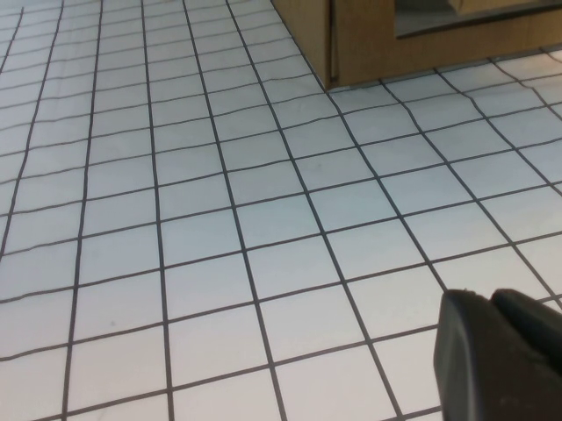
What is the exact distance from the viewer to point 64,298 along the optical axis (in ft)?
0.94

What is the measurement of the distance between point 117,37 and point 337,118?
0.27m

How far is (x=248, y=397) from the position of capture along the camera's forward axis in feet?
0.76

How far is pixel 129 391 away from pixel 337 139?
212 mm

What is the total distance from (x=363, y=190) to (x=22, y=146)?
258 millimetres

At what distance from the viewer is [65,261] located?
12.05 inches

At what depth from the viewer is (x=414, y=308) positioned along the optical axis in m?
0.26

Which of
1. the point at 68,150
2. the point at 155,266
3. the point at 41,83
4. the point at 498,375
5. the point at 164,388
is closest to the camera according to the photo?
the point at 498,375

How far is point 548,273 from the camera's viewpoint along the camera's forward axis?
26.6 centimetres

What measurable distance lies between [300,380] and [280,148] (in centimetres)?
17.7

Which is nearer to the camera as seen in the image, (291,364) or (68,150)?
(291,364)

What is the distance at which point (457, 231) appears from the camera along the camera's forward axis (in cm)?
29.3

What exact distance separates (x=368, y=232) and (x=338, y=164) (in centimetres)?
6.6

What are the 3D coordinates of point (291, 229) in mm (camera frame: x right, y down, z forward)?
(5, 8, 307)

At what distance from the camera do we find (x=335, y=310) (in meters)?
0.26

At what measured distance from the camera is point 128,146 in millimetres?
386

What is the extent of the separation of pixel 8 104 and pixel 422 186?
348 mm

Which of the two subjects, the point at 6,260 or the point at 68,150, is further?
the point at 68,150

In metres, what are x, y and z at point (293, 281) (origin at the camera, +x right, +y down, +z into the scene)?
(0.006, 0.035, 0.278)

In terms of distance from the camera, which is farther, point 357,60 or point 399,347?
point 357,60

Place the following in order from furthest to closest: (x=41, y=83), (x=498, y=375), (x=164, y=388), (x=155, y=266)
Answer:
(x=41, y=83) → (x=155, y=266) → (x=164, y=388) → (x=498, y=375)

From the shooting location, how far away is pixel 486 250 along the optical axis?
11.05 inches

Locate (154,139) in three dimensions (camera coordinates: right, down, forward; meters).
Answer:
(-0.093, -0.056, 0.391)
